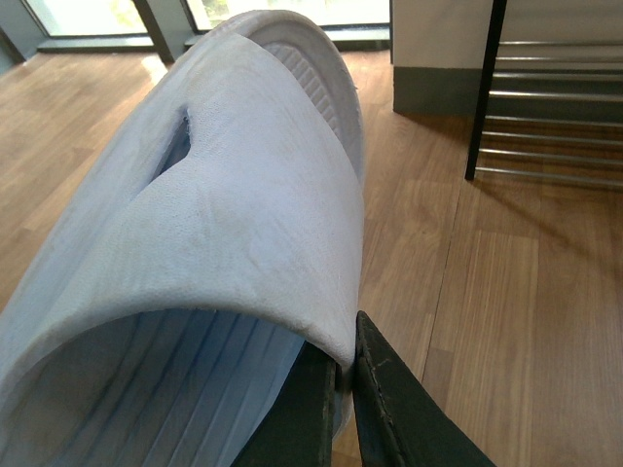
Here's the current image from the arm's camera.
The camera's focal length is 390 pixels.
**Question:** Pixel [274, 112] — depth?
**Answer:** ~4.0 inches.

**Question:** Is pixel [164, 190] nearer than 5.3 inches to the camera or not? Write 1 for yes and 0 for no.
**Answer:** 1

**Question:** What is the depth value of pixel [313, 331]?
**Answer:** ~2.8 inches.

**Question:** Pixel [176, 415] nearer to the lens than pixel [23, 381]? Write 1 for yes and 0 for no.
**Answer:** 0

**Question:** Tell me the distance from the camera to pixel [187, 290].
**Answer:** ~2.5 inches.

**Question:** Roughly how far is pixel [313, 331] from pixel [187, 290] in the actual scene?
**Answer:** ~1.0 inches.

**Question:** i need the depth for pixel [208, 290]
**Answer:** ~2.5 inches.

**Question:** how far is pixel [274, 112] from pixel [176, 415] in real life
**Answer:** ~3.9 inches.

